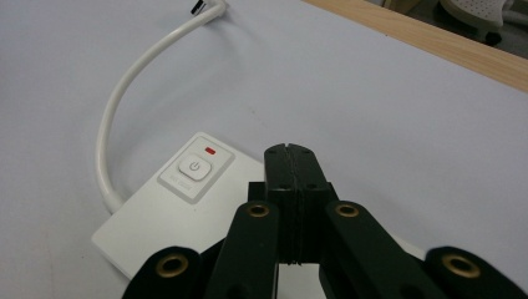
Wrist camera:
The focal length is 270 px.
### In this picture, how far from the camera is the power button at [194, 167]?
approx. 15.3 cm

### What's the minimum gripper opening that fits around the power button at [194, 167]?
approx. 1.2 cm

